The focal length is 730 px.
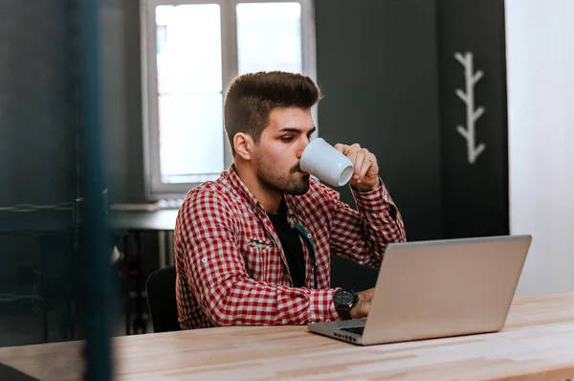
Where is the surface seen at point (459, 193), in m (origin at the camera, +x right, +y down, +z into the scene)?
(0.88, 0.02, 3.75)

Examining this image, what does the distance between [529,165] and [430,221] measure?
695mm

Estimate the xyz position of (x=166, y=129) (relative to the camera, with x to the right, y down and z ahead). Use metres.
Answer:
(-0.62, -0.31, 3.76)

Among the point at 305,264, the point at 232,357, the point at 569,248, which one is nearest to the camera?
the point at 232,357

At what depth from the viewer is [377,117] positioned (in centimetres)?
371

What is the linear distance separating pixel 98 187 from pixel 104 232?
0.02 meters

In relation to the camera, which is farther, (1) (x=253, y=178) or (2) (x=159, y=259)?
(2) (x=159, y=259)

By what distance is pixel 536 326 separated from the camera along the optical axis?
1233 mm

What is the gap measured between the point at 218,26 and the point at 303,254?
224cm

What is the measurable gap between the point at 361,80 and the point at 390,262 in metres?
2.73

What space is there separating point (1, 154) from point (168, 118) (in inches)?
139

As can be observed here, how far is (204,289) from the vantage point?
4.63ft

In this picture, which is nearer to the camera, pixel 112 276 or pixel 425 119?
pixel 112 276

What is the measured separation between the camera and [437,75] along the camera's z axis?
371cm

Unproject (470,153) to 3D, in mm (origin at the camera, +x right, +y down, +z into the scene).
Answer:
(892, -179, 3576)

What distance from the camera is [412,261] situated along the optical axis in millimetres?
1047

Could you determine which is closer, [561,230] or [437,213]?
[561,230]

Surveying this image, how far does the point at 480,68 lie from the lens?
3.55 metres

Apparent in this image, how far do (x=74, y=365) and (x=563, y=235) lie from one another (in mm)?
3133

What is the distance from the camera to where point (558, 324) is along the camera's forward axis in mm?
1256

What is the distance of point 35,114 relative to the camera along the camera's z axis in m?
0.28

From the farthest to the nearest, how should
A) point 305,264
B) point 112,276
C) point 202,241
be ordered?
point 305,264, point 202,241, point 112,276

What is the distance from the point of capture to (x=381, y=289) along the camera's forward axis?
3.42 ft
